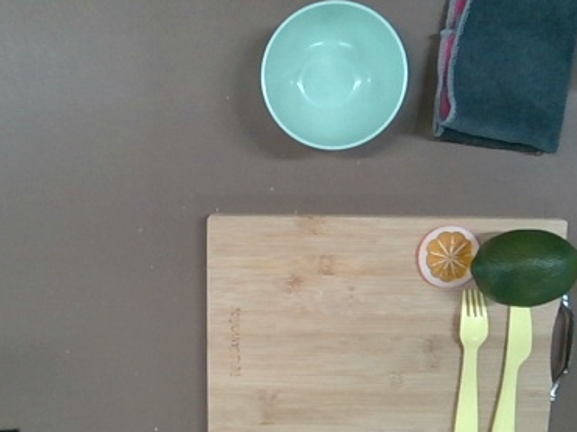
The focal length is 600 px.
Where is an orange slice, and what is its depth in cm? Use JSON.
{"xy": [447, 250], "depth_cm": 54.7}
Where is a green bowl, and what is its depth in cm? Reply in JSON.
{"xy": [336, 56], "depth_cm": 52.9}
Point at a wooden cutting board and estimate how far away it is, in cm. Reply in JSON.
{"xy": [336, 351], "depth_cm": 57.1}
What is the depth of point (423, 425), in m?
0.579
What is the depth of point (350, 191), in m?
0.561
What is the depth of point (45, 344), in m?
0.595
